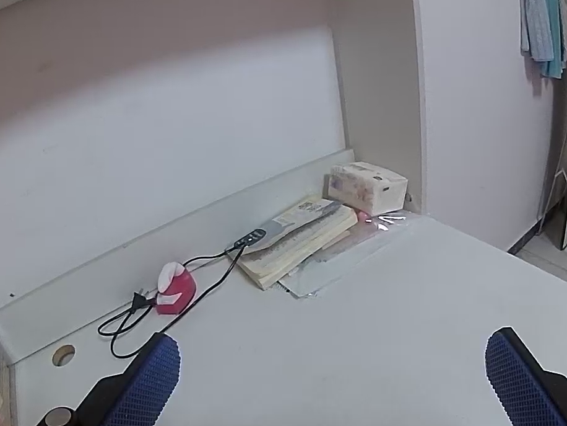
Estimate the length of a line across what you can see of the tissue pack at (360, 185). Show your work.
True size ≈ 15.5 cm
Edge pixels: (328, 174), (404, 202)
Size in pixels = √((404 - 328)² + (202 - 174)²) = 81 px
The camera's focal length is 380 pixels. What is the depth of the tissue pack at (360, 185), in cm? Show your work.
Depth = focal length × true size / size in pixels = 380 × 15.5 / 81 = 72.7 cm
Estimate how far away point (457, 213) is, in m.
1.211
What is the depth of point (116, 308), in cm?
57.6
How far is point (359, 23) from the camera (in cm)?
60.5
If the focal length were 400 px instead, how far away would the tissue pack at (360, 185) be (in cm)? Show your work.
Depth = focal length × true size / size in pixels = 400 × 15.5 / 81 = 76.5 cm
